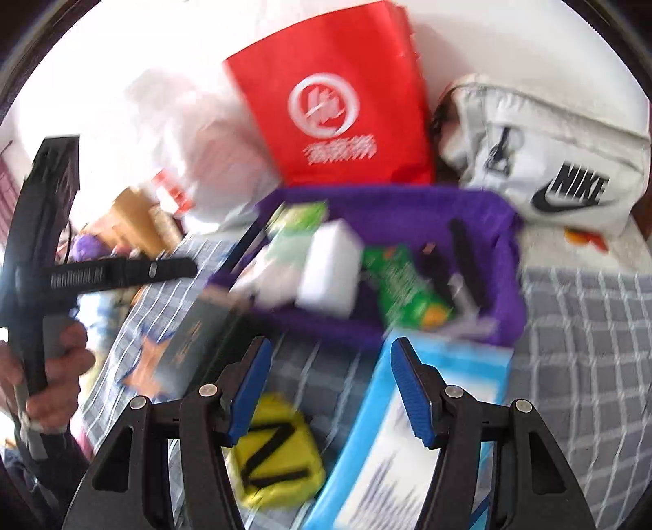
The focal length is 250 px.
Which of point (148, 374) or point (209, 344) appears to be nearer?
point (209, 344)

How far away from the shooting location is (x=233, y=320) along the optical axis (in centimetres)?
21.9

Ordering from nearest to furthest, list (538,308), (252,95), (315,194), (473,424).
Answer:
(473,424)
(538,308)
(252,95)
(315,194)

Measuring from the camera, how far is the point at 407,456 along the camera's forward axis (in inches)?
4.42

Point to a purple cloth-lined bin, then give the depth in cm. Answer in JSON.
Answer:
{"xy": [412, 208], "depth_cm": 30.5}

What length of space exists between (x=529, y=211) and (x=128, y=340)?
25.56 inches

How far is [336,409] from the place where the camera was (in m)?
0.196

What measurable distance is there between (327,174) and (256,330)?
0.234 meters

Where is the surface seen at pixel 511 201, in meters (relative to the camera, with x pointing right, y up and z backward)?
(0.217, 0.092, -0.235)

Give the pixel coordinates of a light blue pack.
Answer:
(408, 432)

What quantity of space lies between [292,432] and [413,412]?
14.6 cm

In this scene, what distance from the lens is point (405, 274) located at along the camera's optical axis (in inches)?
9.20

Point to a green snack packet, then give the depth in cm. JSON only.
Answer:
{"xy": [401, 288], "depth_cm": 22.2}

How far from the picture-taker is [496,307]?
18.1cm

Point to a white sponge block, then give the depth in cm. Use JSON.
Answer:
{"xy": [332, 267], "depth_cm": 22.0}

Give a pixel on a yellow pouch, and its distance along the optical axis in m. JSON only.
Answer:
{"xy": [275, 451], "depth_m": 0.168}

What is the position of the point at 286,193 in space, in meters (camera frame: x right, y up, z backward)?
(-0.071, 0.133, -0.376)

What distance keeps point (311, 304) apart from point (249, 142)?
32.7cm

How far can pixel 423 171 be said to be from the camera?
28.4 centimetres

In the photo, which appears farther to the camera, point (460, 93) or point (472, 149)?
point (472, 149)

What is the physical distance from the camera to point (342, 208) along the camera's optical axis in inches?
13.56

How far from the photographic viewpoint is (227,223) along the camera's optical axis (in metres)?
0.397
